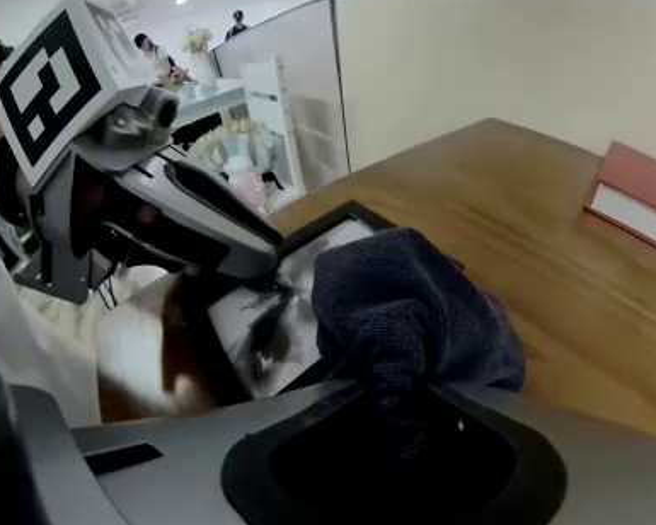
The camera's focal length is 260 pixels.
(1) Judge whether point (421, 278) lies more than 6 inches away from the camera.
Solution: no
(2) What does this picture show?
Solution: A gripper holds a bunched cloth against a framed picture at a wooden table, with another gripper bearing a black-and-white marker beside it and a cluttered room behind.
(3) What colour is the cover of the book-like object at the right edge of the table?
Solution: Dull red
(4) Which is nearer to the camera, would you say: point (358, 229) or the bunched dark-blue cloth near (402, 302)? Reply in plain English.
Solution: Should be the bunched dark-blue cloth near (402, 302).
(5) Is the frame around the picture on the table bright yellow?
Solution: No, the frame around the picture is black.
